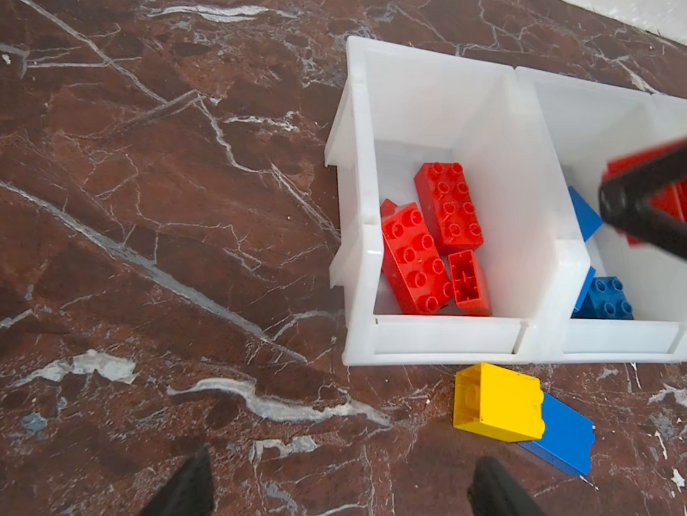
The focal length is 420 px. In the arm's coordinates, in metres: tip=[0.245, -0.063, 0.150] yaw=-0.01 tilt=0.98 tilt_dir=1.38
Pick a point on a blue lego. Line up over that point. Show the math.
Blue lego: at (563, 447)
Going straight down, the gripper lands at: (266, 484)
Gap right in the image ≈ 0.174 m
Gap up in the image ≈ 0.016 m
Image right, in the arm's axes = (cos(yaw), sin(yaw)) = (cos(-0.01), sin(-0.01)) = (1.000, -0.010)
Image up, in the arm's axes = (-sin(yaw), cos(yaw)) = (0.010, 1.000)
Move = gap right × image right + gap up × image up = 0.174 × (1.000, -0.010) + 0.016 × (0.010, 1.000) = (0.174, 0.014) m
Target = tip + move = (0.245, -0.063) + (0.174, 0.014) = (0.419, -0.049) m
Distance to move = √(0.174² + 0.014²) = 0.175 m
Lined up before the move (within 0.02 m)? 0.175 ≥ 0.02, so no
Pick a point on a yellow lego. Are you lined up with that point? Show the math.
Yellow lego: at (497, 396)
Going straight down, the gripper lands at: (266, 484)
Gap right in the image ≈ 0.124 m
Gap up in the image ≈ 0.040 m
Image right, in the arm's axes = (cos(yaw), sin(yaw)) = (cos(-0.01), sin(-0.01)) = (1.000, -0.010)
Image up, in the arm's axes = (-sin(yaw), cos(yaw)) = (0.010, 1.000)
Move = gap right × image right + gap up × image up = 0.124 × (1.000, -0.010) + 0.040 × (0.010, 1.000) = (0.124, 0.039) m
Target = tip + move = (0.245, -0.063) + (0.124, 0.039) = (0.369, -0.024) m
Distance to move = √(0.124² + 0.039²) = 0.130 m
Lined up (within 0.02 m)? 0.130 ≥ 0.02, so no
